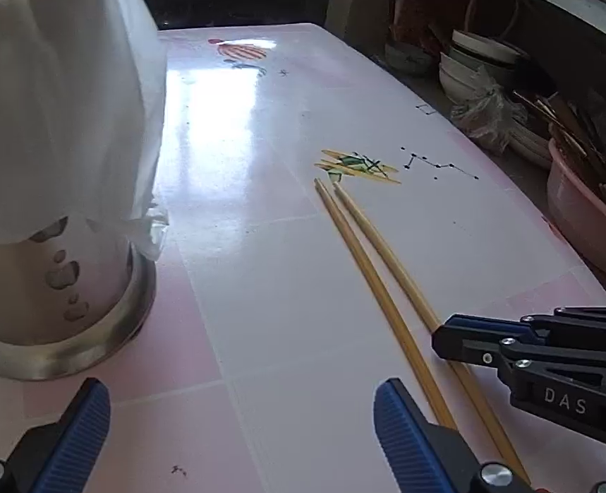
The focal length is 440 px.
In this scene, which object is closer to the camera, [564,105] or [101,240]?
[101,240]

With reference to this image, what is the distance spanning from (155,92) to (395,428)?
138 mm

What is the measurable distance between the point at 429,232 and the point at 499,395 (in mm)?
131

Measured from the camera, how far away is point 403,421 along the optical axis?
0.332 feet

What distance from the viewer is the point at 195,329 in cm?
21.1

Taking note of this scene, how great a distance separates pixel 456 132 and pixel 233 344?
36.8cm

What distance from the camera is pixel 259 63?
1.600ft

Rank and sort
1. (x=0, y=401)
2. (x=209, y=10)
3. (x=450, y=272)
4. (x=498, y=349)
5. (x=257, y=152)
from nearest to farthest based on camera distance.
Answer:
(x=0, y=401), (x=498, y=349), (x=450, y=272), (x=257, y=152), (x=209, y=10)

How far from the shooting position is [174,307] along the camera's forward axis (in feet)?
0.71

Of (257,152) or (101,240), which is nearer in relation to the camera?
(101,240)

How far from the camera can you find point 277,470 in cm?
16.8

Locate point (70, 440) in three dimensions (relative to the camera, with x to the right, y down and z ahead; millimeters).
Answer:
(-51, 43, 80)

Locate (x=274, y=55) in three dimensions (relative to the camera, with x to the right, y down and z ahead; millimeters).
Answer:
(-30, -244, 518)

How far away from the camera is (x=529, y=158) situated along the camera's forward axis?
0.71m

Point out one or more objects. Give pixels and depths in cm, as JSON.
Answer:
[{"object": "pink basin", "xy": [589, 220], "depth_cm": 51.4}, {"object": "desk", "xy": [272, 142], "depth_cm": 35.6}, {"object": "steel utensil holder", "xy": [53, 297], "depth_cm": 15.5}]

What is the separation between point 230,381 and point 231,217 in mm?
116

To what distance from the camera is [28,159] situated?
9.8cm

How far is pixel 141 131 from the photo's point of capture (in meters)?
0.13
